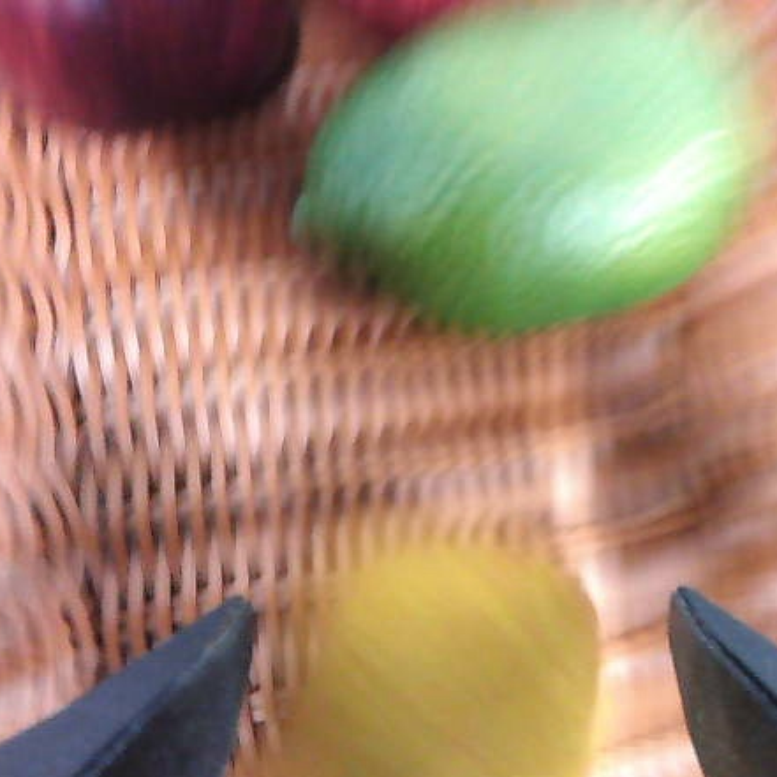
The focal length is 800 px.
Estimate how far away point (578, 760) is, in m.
0.125
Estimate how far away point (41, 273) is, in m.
0.159
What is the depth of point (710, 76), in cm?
12.9
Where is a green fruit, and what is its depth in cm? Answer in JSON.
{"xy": [531, 168], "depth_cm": 12.6}
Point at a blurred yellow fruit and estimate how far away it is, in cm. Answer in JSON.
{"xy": [443, 696], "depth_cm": 11.6}
